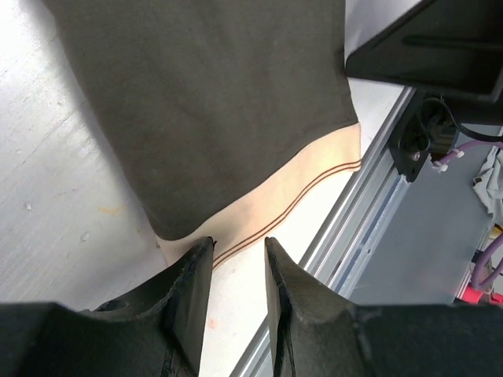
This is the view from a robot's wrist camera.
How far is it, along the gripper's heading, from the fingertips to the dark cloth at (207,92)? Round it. Measured along the approach axis, the fingertips are short of the dark cloth at (207,92) by 5 cm.
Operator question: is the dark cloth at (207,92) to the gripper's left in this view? yes
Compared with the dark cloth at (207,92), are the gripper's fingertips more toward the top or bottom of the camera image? The gripper's fingertips are nearer the bottom of the camera image than the dark cloth at (207,92).
